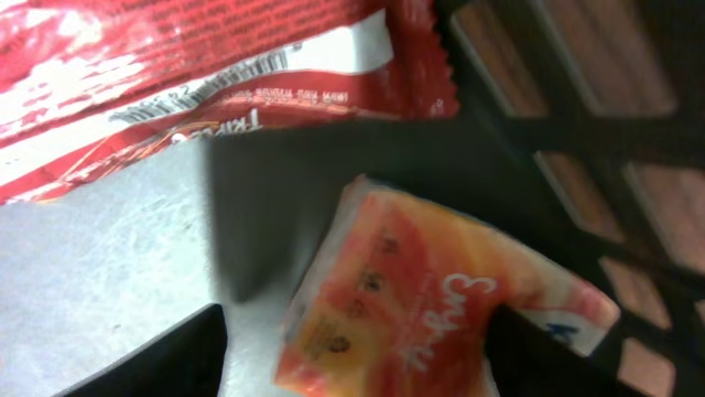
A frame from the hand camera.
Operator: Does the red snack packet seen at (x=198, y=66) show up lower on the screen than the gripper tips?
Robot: No.
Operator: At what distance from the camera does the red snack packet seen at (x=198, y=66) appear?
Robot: 2.7in.
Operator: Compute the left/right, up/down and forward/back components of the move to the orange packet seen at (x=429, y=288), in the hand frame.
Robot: 0.7in right, then 0.7in up, then 0.2in back.
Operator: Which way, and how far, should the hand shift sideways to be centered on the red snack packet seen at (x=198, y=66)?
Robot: 1.1in left.
